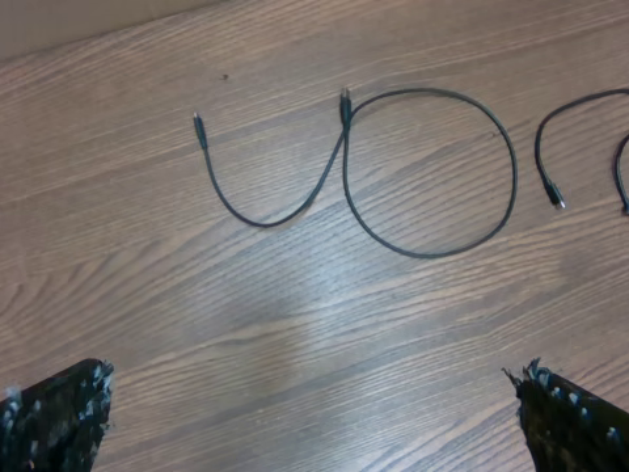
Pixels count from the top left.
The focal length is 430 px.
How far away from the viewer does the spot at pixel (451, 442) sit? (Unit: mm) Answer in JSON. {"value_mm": 437}
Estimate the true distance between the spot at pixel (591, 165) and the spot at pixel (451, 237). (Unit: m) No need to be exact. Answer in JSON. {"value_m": 0.20}
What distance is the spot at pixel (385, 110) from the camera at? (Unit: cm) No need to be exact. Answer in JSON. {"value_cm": 50}
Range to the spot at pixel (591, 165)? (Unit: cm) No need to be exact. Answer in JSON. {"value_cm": 49}
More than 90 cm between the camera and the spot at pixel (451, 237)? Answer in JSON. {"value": false}
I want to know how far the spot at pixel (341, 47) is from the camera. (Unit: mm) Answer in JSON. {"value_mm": 511}
